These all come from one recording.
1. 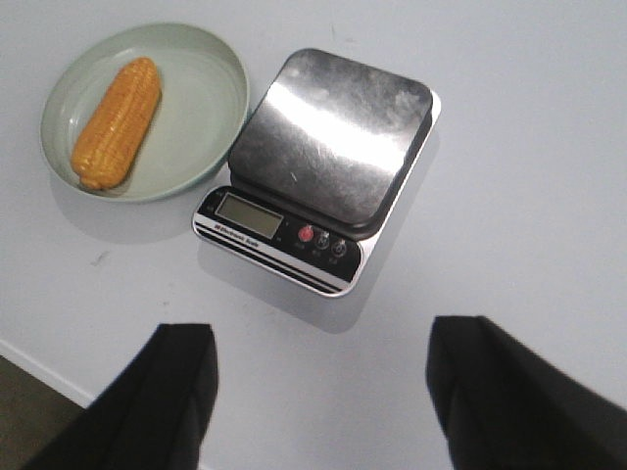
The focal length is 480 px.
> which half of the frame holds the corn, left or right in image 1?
Left.
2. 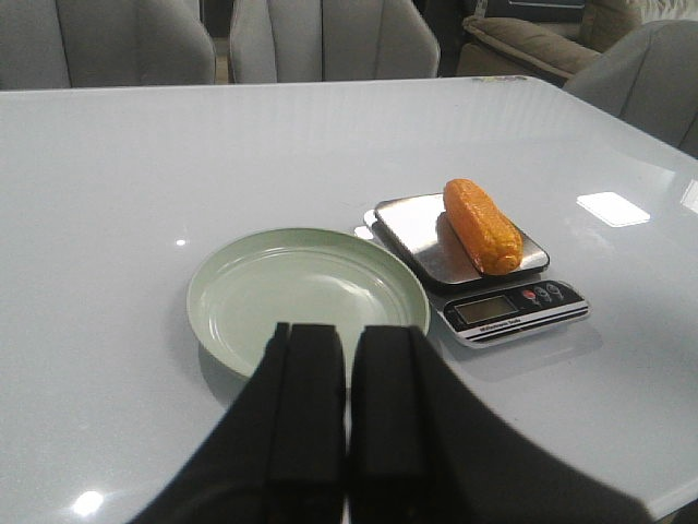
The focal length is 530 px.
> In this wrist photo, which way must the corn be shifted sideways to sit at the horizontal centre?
Left.
